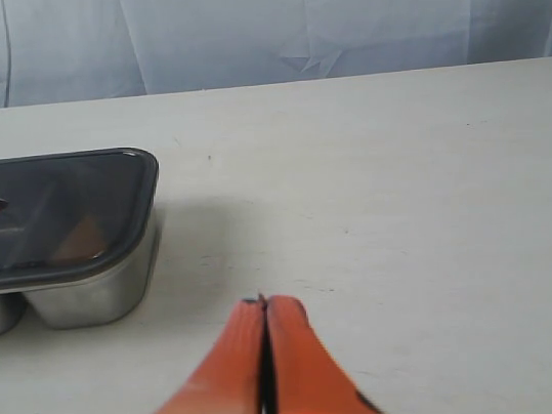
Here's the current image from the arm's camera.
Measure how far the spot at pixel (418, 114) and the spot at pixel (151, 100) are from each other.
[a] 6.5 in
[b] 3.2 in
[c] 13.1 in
[c]
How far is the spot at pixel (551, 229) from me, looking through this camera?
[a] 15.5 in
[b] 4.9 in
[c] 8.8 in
[a]
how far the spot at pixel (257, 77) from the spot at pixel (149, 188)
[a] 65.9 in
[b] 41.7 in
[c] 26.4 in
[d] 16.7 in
[d]
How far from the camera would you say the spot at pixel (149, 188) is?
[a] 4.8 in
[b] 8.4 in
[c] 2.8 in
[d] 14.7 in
[d]
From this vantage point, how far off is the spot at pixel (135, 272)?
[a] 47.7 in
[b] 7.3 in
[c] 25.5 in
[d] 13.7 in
[d]
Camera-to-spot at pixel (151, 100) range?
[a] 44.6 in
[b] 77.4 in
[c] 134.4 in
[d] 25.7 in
[d]
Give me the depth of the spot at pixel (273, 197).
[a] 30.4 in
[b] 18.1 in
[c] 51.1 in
[b]
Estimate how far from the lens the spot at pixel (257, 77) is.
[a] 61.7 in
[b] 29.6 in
[b]
